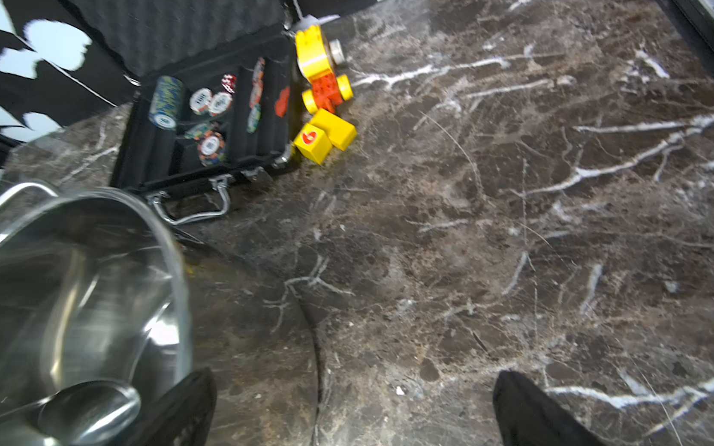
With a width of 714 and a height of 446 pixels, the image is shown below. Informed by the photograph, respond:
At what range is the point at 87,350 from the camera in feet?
0.851

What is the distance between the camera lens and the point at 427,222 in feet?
0.961

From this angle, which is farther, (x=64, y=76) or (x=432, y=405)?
(x=64, y=76)

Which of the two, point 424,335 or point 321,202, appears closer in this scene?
point 424,335

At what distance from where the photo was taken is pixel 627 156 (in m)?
0.263

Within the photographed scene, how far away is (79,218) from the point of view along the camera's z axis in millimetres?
215

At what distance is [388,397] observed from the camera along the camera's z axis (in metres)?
0.253

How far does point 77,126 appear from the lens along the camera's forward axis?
0.553 meters

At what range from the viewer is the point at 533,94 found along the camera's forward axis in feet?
1.007

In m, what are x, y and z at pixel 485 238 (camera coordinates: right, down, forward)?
(0.119, 0.014, 0.272)

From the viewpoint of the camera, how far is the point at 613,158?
0.871 feet

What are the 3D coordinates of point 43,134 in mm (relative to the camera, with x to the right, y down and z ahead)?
(-664, -176, 591)

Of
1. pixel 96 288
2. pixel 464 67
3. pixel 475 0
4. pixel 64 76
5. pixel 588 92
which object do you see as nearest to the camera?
pixel 96 288

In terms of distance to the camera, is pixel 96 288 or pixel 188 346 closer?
pixel 188 346

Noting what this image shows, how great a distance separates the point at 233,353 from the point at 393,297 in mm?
158

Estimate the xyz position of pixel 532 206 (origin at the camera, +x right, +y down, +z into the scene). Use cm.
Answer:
(16.2, -1.5, 27.1)

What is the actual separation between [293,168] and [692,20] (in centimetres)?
43.9

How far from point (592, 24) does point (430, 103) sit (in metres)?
0.185

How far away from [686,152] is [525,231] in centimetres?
14.4

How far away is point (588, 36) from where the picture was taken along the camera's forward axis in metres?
0.312

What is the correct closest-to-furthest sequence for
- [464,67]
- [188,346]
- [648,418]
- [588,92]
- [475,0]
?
[188,346], [648,418], [588,92], [464,67], [475,0]

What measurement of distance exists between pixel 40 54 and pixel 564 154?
0.778 m

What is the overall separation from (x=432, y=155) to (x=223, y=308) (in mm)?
247
